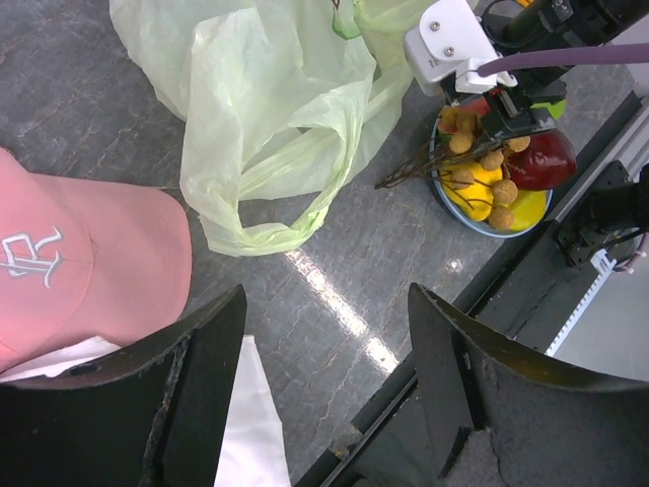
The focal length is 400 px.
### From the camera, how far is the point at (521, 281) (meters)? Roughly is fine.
0.54 meters

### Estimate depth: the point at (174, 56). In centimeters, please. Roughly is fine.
31 centimeters

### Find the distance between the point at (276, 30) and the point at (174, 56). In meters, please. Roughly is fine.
0.09 meters

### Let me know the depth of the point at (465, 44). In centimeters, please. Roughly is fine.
25 centimeters

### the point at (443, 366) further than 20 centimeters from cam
no

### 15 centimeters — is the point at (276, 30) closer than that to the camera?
no

